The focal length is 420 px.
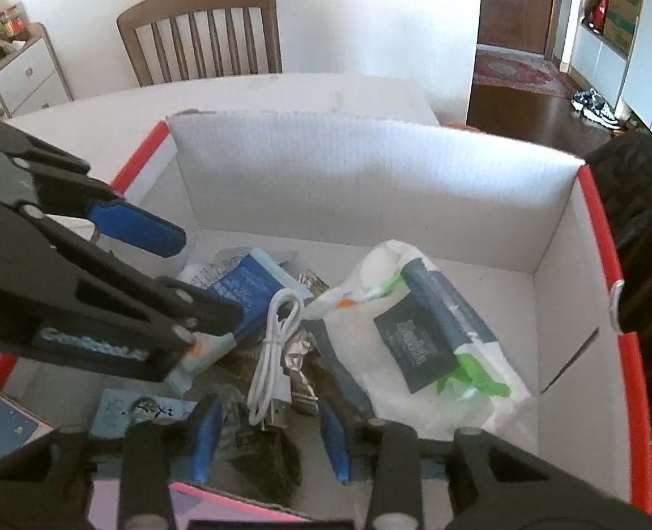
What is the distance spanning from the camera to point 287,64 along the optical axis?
1.13 meters

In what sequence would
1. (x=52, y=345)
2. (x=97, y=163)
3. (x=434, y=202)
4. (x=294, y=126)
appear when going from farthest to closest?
1. (x=97, y=163)
2. (x=434, y=202)
3. (x=294, y=126)
4. (x=52, y=345)

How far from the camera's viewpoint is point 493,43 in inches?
95.18

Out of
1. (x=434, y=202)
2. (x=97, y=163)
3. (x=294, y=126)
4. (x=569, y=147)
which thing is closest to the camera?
(x=294, y=126)

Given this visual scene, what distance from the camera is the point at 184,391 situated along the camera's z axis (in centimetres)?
21.0

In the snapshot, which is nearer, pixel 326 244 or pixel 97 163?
pixel 326 244

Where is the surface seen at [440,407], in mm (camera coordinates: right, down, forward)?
(46, 55, 156)

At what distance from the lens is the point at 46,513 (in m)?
0.04

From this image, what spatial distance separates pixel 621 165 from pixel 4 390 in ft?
2.11

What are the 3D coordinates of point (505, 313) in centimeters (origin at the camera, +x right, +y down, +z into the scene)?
(12.7, 3.1, 27.8)

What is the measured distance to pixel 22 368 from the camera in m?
0.15

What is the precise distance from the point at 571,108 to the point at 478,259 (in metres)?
2.34

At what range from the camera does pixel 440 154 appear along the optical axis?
0.809ft

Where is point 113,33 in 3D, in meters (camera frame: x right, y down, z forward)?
(-0.600, -0.713, 1.010)

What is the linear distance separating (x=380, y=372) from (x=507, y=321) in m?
0.14

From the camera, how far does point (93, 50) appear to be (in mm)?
1039

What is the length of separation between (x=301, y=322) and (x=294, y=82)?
395 mm

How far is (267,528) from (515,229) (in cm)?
26.7

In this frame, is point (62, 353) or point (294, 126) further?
point (294, 126)

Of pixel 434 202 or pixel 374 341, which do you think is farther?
pixel 434 202

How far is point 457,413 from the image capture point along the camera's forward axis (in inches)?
5.97

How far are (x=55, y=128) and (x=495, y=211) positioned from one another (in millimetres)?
573

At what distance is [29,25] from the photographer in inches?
35.92
